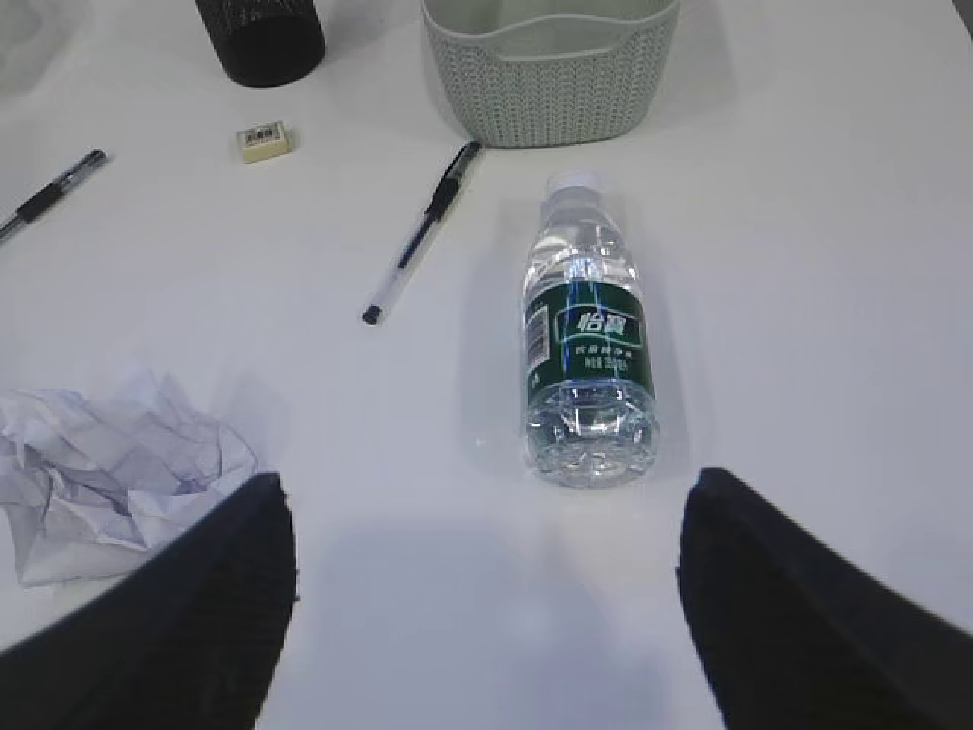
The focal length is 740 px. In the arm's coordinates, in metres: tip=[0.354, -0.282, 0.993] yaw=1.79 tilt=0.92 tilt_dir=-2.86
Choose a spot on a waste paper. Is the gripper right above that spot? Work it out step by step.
Waste paper: at (114, 472)
Going straight down, the gripper lands at: (520, 645)
Offset right in the picture ≈ -0.172 m
Offset up in the picture ≈ 0.070 m
Picture right, in the arm's axes = (cos(yaw), sin(yaw)) = (cos(1.79), sin(1.79)) = (-0.217, 0.976)
Picture up, in the arm's axes = (-sin(yaw), cos(yaw)) = (-0.976, -0.217)
Move = offset right * picture right + offset up * picture up = -0.172 * (-0.217, 0.976) + 0.070 * (-0.976, -0.217) = (-0.031, -0.183) m
Target = tip + move = (0.354, -0.282) + (-0.031, -0.183) = (0.323, -0.465) m
Distance to move = sqrt((-0.031)^2 + (-0.183)^2) = 0.186 m
Lined up (within 0.02 m)? 0.186 >= 0.02, so no
